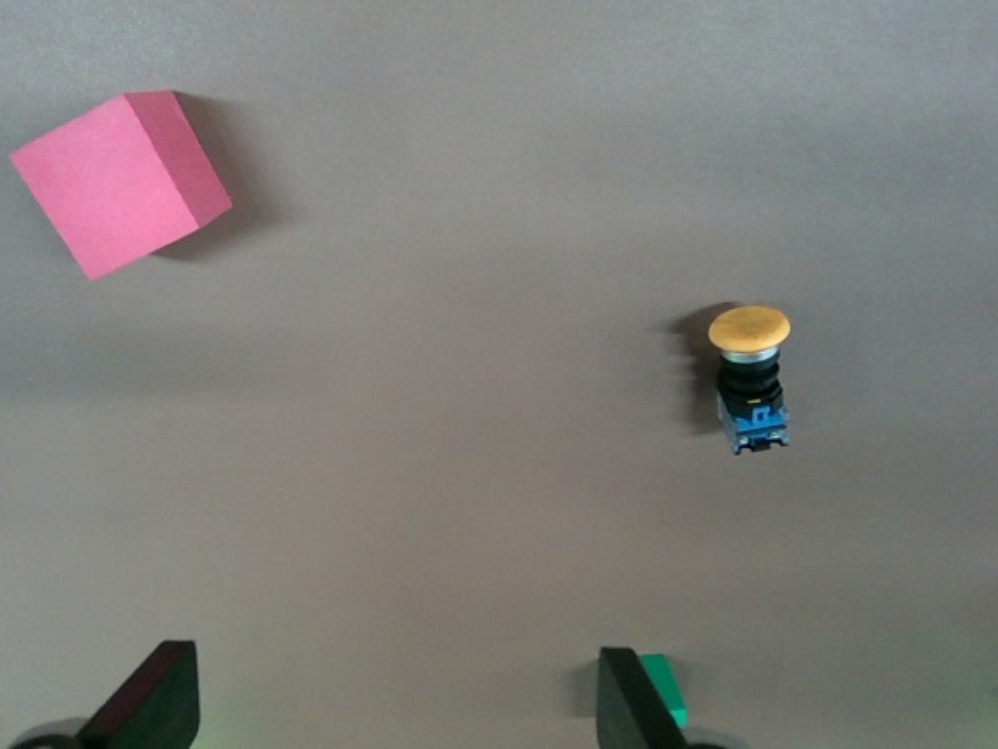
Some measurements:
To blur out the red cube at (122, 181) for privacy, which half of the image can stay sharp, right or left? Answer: Right.
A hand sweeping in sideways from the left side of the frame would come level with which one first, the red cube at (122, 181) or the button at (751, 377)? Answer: The red cube.
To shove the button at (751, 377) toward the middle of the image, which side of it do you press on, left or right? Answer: Right.
